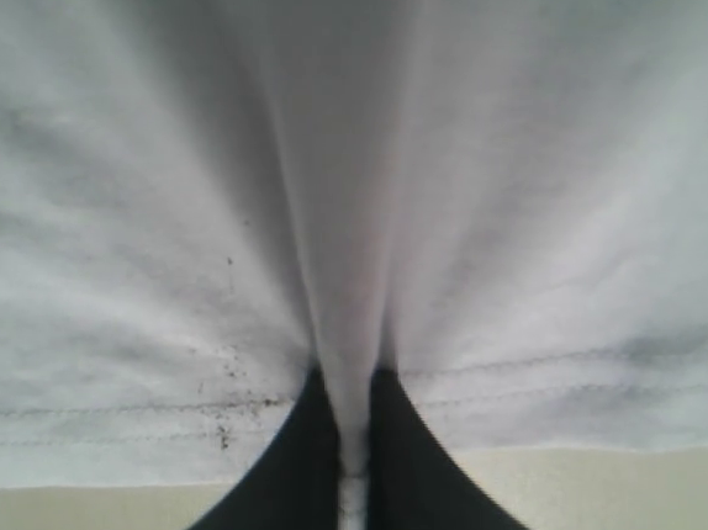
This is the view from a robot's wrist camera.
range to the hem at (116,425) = 0.129 meters.
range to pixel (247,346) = 0.122 meters.
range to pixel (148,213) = 0.110 meters.
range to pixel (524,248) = 0.112 meters.
